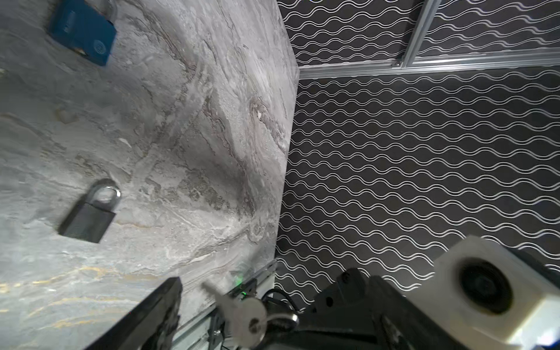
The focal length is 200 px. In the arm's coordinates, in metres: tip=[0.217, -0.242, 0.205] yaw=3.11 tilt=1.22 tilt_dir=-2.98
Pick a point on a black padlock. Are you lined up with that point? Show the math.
Black padlock: at (88, 220)
Spot straight below the gripper: (273, 277)
Error right in the image ≈ 0.019 m (measured in the arm's xy plane; from this camera angle, the point appears left of the landing spot)
Error up in the image ≈ -0.020 m (measured in the arm's xy plane; from this camera angle, the point appears above the landing spot)
Image right, in the arm's axes = (cos(yaw), sin(yaw)) = (cos(3.11), sin(3.11)) = (-1.000, 0.032)
Image up, in the arm's axes = (-sin(yaw), cos(yaw)) = (-0.032, -1.000)
Move = error right × image right + error up × image up = 0.019 × (-1.000, 0.032) + (-0.020) × (-0.032, -1.000) = (-0.018, 0.021) m
New position = tip + move = (0.217, -0.242) + (-0.018, 0.021) = (0.199, -0.221) m
Distance to move = √((-0.018)² + 0.021²) = 0.028 m
Lined up (within 0.02 m)? 0.028 ≥ 0.02, so no
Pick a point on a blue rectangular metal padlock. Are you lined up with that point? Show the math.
Blue rectangular metal padlock: at (80, 28)
Spot straight below the gripper: (273, 277)
Error right in the image ≈ 0.044 m (measured in the arm's xy plane; from this camera angle, the point appears left of the landing spot)
Error up in the image ≈ 0.129 m
Image right, in the arm's axes = (cos(yaw), sin(yaw)) = (cos(3.11), sin(3.11)) = (-1.000, 0.032)
Image up, in the arm's axes = (-sin(yaw), cos(yaw)) = (-0.032, -1.000)
Move = error right × image right + error up × image up = 0.044 × (-1.000, 0.032) + 0.129 × (-0.032, -1.000) = (-0.048, -0.128) m
New position = tip + move = (0.217, -0.242) + (-0.048, -0.128) = (0.169, -0.370) m
Distance to move = √((-0.048)² + (-0.128)²) = 0.137 m
Lined up (within 0.02 m)? 0.137 ≥ 0.02, so no
